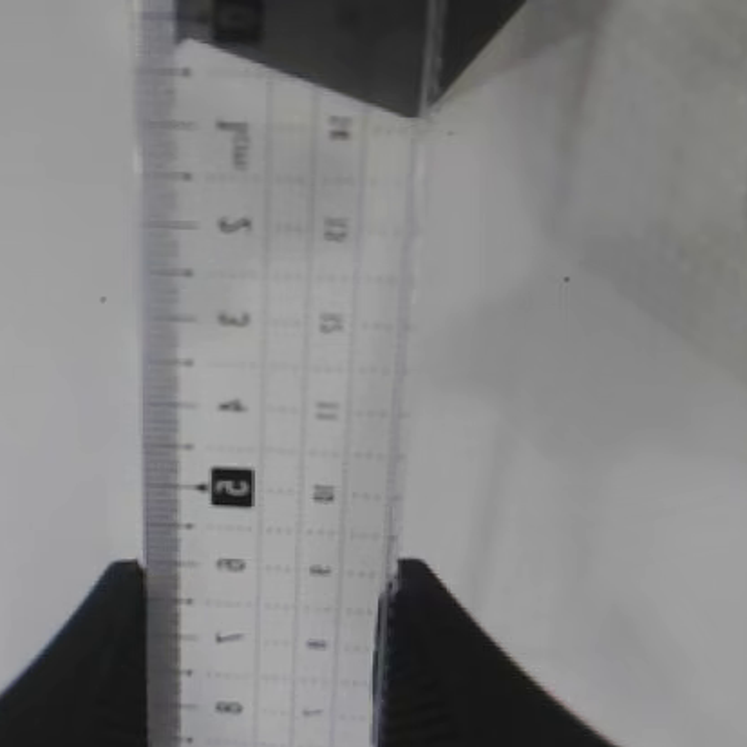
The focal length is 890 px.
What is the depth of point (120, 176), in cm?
23.9
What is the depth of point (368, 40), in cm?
9.4
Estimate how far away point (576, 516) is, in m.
0.252
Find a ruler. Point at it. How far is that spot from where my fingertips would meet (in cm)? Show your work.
Where the fingertips would meet: at (260, 585), depth ≈ 12.1 cm
Ruler: at (275, 181), depth ≈ 9.7 cm
Forward = object depth − fingertip depth = 9.7 − 12.1 = -2.4 cm
Right of the fingertips ≈ 0.2 cm
Down from the fingertips ≈ -4.9 cm
Straight-line distance = √(forward² + right² + down²) = √((-2.4)² + 0.2² + (-4.9)²) = 5.5 cm
